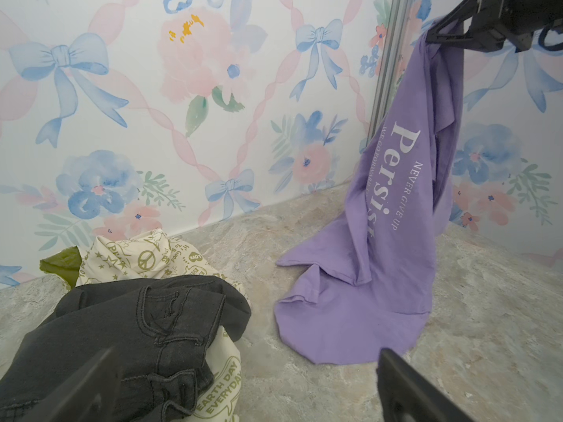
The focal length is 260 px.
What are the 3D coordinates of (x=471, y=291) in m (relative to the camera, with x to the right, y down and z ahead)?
(0.334, 0.135, 0.526)

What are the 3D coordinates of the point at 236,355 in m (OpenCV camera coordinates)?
(-0.059, 0.173, 0.334)

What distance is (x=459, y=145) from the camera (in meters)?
0.736

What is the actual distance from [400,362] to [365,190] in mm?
413

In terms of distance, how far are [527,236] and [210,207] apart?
0.735m

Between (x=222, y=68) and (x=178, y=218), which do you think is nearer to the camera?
(x=222, y=68)

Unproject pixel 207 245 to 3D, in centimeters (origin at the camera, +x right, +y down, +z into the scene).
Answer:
(-17.6, 7.6, 59.5)

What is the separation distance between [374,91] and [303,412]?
80.9 centimetres

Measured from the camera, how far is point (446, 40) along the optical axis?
375 mm

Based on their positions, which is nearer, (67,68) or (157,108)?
(67,68)

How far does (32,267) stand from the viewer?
48.8 centimetres

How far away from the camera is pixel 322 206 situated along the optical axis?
759 mm

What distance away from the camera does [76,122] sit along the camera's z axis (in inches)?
17.55

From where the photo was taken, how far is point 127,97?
480 mm

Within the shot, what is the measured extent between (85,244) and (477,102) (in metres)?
0.944

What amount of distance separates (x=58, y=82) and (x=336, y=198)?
0.691 m

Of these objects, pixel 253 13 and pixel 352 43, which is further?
pixel 352 43

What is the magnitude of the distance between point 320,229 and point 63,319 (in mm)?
524

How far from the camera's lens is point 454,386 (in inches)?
14.96

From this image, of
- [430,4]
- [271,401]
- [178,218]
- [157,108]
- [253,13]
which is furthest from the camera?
[430,4]

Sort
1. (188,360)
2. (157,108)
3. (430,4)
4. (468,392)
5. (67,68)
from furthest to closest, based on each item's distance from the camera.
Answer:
(430,4) → (157,108) → (67,68) → (468,392) → (188,360)

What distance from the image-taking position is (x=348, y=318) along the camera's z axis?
45.0cm

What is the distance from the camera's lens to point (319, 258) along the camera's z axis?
1.786 feet
